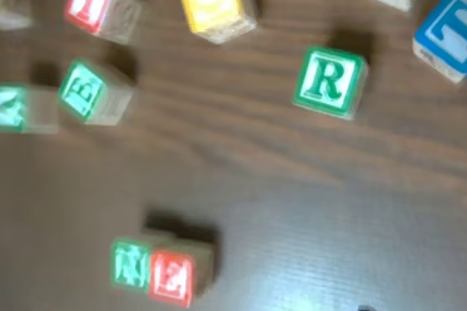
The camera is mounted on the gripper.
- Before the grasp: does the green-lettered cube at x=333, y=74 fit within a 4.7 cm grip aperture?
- Yes
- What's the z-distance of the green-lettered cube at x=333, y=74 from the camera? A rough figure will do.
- 20 cm
